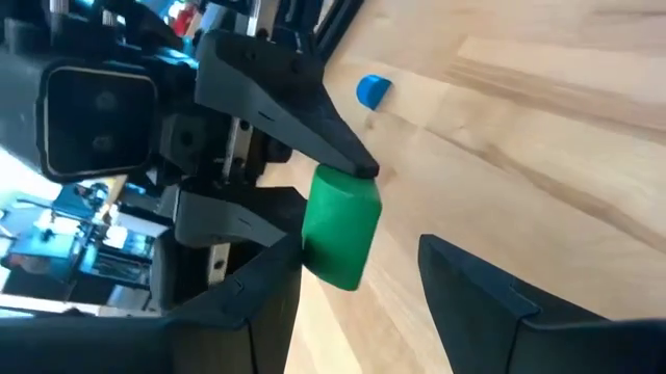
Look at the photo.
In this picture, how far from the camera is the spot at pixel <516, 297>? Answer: 0.064 m
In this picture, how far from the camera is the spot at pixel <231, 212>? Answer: 0.146 m
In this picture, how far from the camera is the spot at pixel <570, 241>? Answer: 0.188 m
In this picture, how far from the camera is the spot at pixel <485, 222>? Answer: 0.233 m
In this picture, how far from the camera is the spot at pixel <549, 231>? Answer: 0.198 m
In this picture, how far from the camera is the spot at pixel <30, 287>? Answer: 3.182 m
